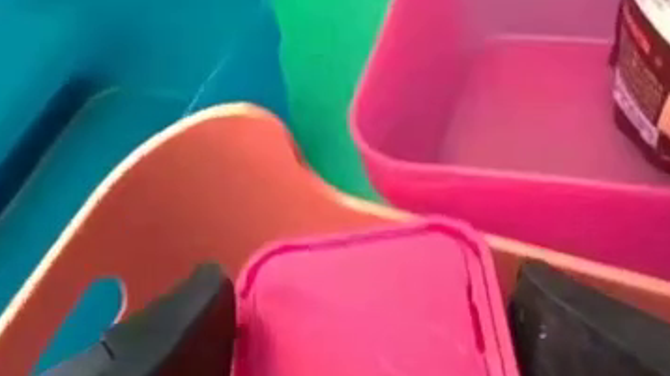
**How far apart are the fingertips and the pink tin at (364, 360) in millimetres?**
about 14 mm

